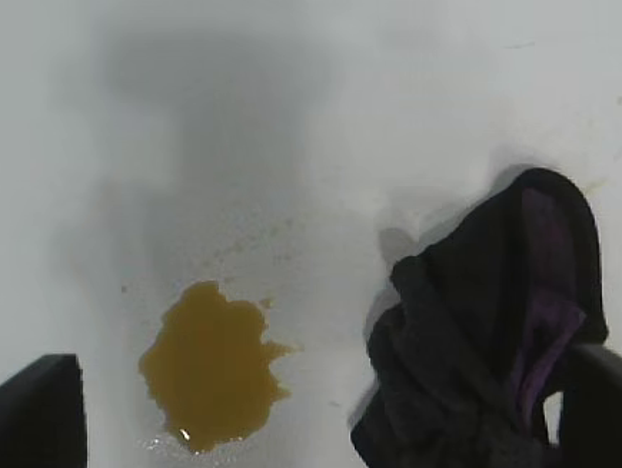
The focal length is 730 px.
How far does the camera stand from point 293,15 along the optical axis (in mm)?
292

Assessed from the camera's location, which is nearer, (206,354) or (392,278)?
(392,278)

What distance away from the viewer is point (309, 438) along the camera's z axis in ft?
0.927

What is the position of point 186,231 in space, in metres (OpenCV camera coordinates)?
(-0.052, -0.001, 0.306)

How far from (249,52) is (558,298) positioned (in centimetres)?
15.5

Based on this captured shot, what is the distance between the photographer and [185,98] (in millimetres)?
309

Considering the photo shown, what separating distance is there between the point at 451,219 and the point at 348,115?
2.25 inches

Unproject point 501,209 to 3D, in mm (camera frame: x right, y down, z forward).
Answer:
(63, -8, 244)

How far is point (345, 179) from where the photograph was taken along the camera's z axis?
0.281m

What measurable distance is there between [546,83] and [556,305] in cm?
7.8

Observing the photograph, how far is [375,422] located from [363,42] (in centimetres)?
14.3

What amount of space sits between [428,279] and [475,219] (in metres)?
0.026

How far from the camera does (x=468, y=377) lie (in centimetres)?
23.7

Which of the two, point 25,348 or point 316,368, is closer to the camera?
point 316,368

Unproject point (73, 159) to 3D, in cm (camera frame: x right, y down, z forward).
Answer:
(-10.7, -3.4, 33.0)

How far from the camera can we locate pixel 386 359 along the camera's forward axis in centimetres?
25.8

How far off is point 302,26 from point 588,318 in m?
0.154

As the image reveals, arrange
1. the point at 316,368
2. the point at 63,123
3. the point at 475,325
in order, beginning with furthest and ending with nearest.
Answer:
1. the point at 63,123
2. the point at 316,368
3. the point at 475,325

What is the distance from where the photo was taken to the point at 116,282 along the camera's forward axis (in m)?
0.318

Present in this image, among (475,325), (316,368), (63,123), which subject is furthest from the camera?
(63,123)

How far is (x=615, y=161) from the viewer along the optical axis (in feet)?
0.805

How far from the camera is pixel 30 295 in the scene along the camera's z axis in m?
0.335

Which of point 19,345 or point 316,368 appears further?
point 19,345
